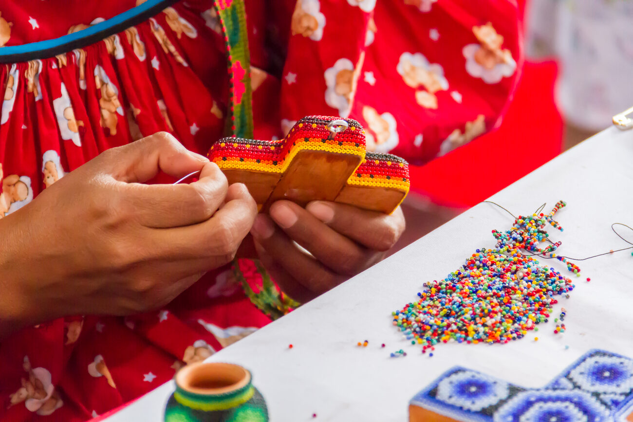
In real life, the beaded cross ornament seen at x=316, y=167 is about 108 mm long.
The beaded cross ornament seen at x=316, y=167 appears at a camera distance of 500 mm.
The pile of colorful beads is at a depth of 457 mm.
